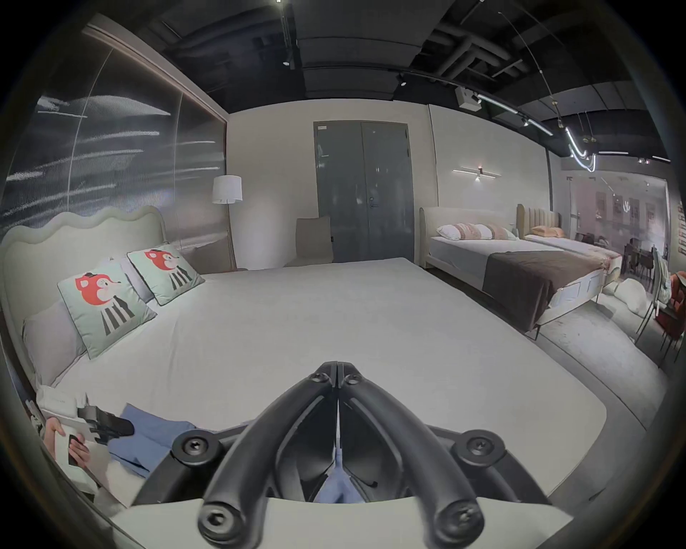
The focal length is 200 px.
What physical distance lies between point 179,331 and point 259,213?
252.5 centimetres

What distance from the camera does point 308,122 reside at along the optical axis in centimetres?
243.9

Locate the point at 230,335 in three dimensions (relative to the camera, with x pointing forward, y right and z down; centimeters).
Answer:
(57.4, -36.1, 19.1)

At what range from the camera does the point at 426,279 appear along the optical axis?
984 mm

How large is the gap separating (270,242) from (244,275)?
5.552ft

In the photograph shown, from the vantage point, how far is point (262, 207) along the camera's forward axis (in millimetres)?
2732

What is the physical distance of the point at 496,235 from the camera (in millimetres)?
2490

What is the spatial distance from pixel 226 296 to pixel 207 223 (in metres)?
1.802

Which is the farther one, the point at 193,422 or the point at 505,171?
the point at 505,171

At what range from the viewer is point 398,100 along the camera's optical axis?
2395 millimetres

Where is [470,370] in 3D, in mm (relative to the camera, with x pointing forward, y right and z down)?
(369, 287, 215)

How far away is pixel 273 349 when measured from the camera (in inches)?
20.14

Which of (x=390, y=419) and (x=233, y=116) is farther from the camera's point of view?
(x=233, y=116)

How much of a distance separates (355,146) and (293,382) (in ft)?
10.153

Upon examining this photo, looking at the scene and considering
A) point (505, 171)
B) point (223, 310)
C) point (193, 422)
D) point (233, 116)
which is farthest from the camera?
point (505, 171)

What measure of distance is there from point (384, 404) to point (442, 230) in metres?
3.030

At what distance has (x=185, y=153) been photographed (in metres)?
1.516

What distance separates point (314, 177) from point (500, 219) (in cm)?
324.1

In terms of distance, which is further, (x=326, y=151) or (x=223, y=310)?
(x=326, y=151)

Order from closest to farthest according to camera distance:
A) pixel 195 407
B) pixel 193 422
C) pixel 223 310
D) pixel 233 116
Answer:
pixel 193 422, pixel 195 407, pixel 223 310, pixel 233 116

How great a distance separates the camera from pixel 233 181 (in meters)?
1.925

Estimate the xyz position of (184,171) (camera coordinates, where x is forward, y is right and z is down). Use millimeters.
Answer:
(1575, -1721, -1136)

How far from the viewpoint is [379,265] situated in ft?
4.258
